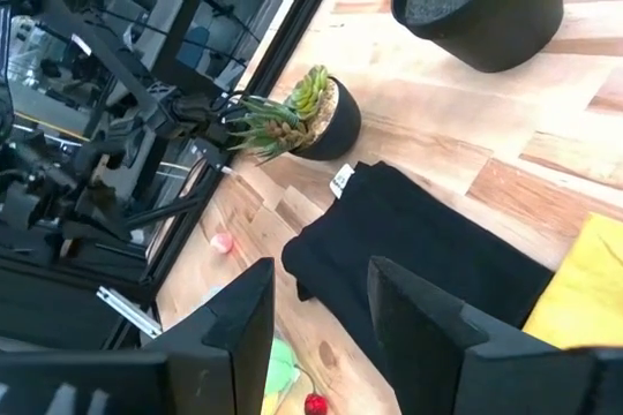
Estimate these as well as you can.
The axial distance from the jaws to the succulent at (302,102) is 35 cm.
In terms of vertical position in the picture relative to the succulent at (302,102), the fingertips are further down.
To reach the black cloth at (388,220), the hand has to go right.
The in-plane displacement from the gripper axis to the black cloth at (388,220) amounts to 8 cm right and 8 cm down.
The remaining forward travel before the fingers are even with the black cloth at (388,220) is 24 cm.
